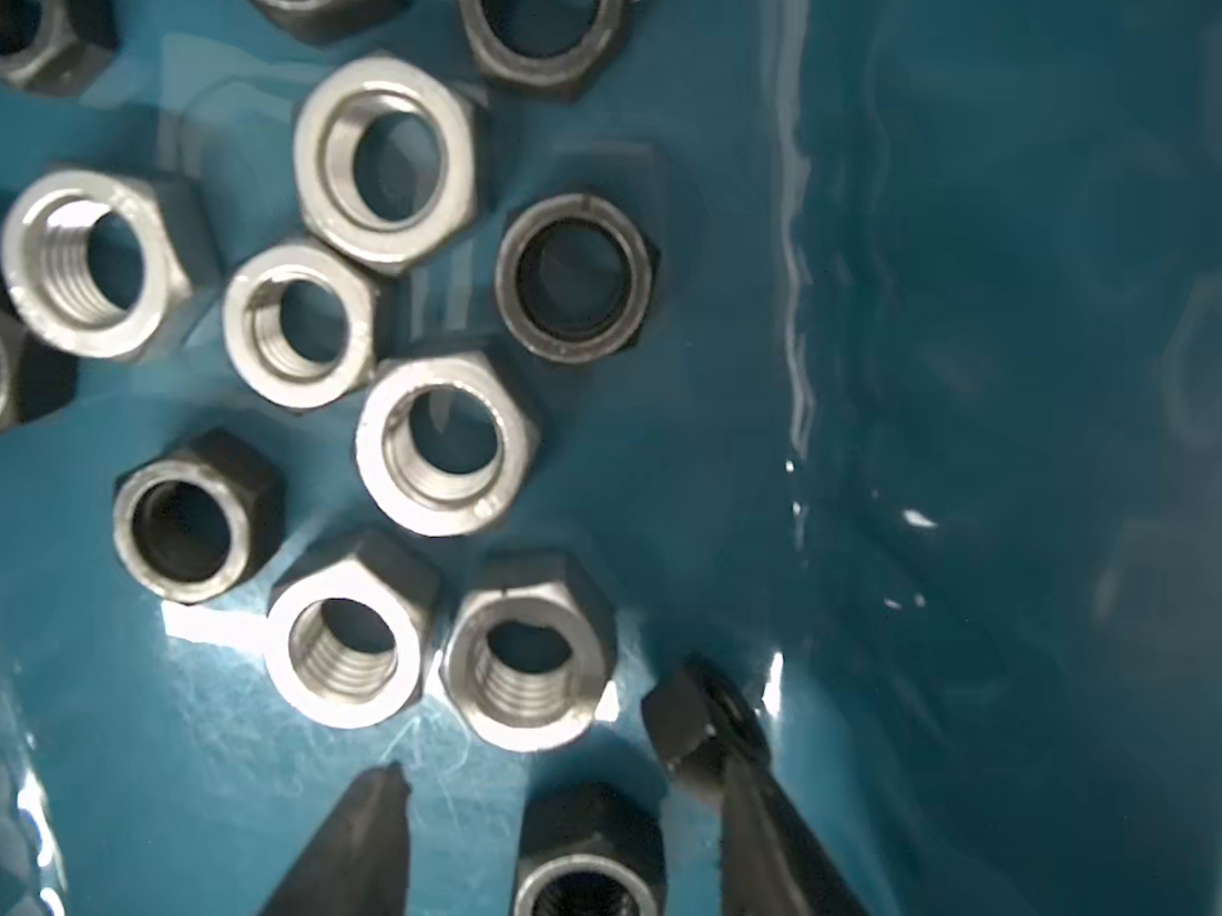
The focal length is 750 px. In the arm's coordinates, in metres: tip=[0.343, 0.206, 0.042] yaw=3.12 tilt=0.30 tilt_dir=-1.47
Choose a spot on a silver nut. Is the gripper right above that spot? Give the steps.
Silver nut: at (69, 200)
Spot straight below the gripper: (582, 741)
Gap right in the image ≈ -0.069 m
Gap up in the image ≈ 0.072 m
Image right, in the arm's axes = (cos(yaw), sin(yaw)) = (cos(3.12), sin(3.12)) = (-1.000, 0.022)
Image up, in the arm's axes = (-sin(yaw), cos(yaw)) = (-0.022, -1.000)
Move = gap right * image right + gap up * image up = -0.069 * (-1.000, 0.022) + 0.072 * (-0.022, -1.000) = (0.067, -0.074) m
Goal = tip + move = (0.343, 0.206) + (0.067, -0.074) = (0.410, 0.132) m
Distance to move = sqrt(0.067^2 + (-0.074)^2) = 0.100 m
Lined up (within 0.02 m)? 0.100 >= 0.02, so no
